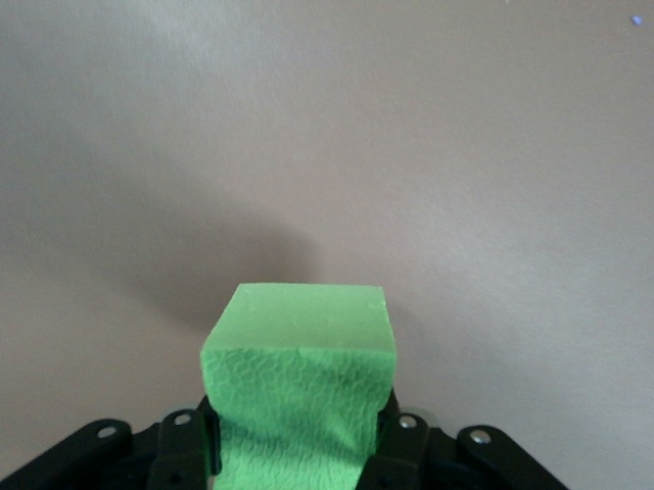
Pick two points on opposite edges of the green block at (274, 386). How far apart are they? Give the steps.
True size ≈ 5.5 cm
Edge pixels: (204, 386), (391, 386)
Size in the image = 391 − 204 = 187 px
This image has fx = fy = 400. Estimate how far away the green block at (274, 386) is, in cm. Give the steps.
Distance from the camera = focal length × true size / size in the image = 400 × 5.5 / 187 = 11.8 cm
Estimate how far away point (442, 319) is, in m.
0.241
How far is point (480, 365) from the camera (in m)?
0.248
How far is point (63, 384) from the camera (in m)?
0.236
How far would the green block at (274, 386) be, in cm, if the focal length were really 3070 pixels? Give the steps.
Distance from the camera = focal length × true size / size in the image = 3070 × 5.5 / 187 = 90.3 cm
